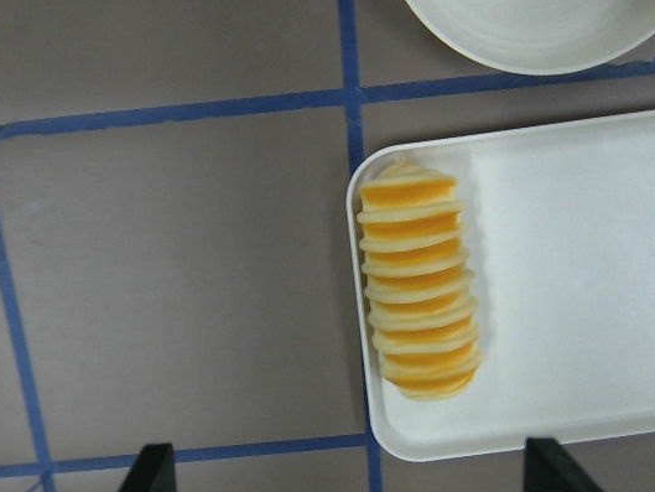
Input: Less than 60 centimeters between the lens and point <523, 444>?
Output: yes
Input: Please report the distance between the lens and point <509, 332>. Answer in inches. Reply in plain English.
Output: The estimated depth of point <509, 332> from the camera is 15.6 inches.
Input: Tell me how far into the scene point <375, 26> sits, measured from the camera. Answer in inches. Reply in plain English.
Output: In camera coordinates, point <375, 26> has a depth of 13.7 inches.
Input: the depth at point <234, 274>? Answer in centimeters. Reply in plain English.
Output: From the viewpoint of this photo, point <234, 274> is 38.0 centimeters away.
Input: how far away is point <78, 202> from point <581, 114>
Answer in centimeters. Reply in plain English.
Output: Measured in 3D, the distance from point <581, 114> to point <78, 202> is 32.2 centimeters.
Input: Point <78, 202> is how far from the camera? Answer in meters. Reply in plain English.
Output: The distance from the camera to point <78, 202> is 0.364 meters.
